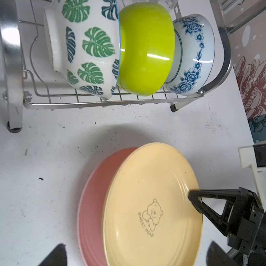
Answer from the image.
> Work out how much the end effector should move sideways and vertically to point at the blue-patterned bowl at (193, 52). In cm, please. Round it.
right by 8, up by 8
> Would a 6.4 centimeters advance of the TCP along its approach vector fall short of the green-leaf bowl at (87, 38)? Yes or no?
Yes
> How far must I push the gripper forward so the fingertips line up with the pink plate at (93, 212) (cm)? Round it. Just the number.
12
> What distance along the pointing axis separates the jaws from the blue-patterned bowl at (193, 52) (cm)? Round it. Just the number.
23
